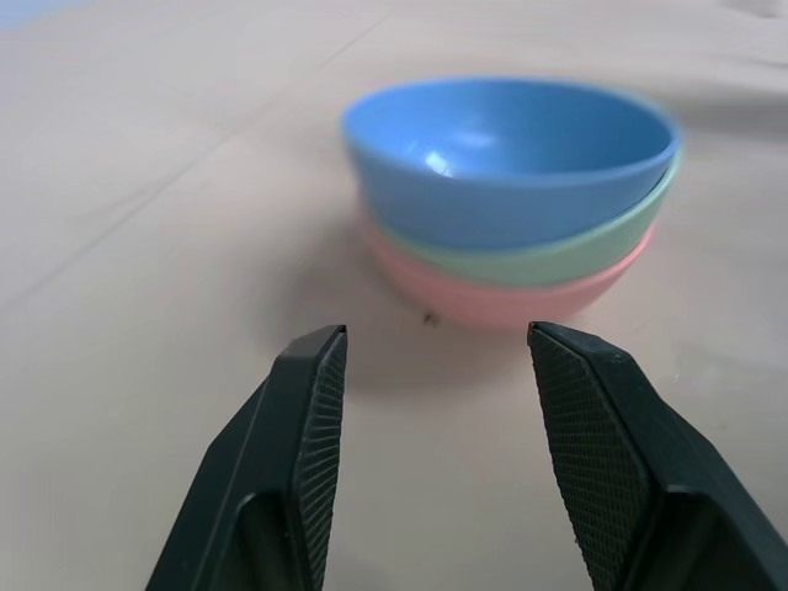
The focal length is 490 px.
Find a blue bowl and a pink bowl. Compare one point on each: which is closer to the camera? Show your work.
Blue bowl: at (480, 163), depth ≈ 25.4 cm
Pink bowl: at (474, 304), depth ≈ 18.6 cm
Comparison: 18.6 < 25.4
Closer to the camera: pink bowl
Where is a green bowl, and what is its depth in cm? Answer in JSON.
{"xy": [575, 257], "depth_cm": 17.3}
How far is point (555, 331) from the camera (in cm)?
9.1
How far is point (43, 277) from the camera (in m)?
0.266
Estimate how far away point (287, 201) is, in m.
0.296
